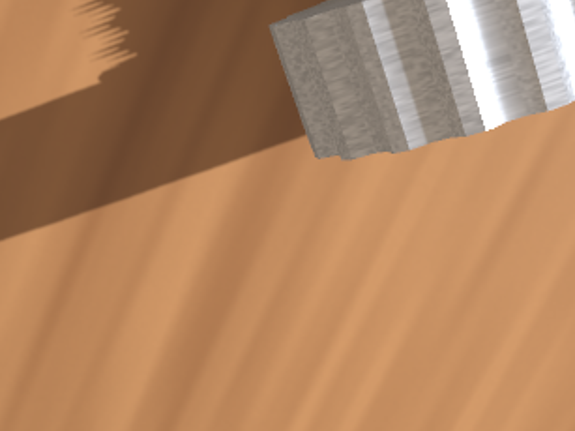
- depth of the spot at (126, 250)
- The camera is separated from the spot at (126, 250) by 132 millimeters.
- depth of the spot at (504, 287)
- The camera is separated from the spot at (504, 287) by 129 millimeters.
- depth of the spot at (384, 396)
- The camera is separated from the spot at (384, 396) by 134 millimeters.
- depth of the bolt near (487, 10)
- The camera is separated from the bolt near (487, 10) by 86 millimeters.
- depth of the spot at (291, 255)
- The camera is separated from the spot at (291, 255) by 130 millimeters.
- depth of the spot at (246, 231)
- The camera is separated from the spot at (246, 231) by 130 millimeters.
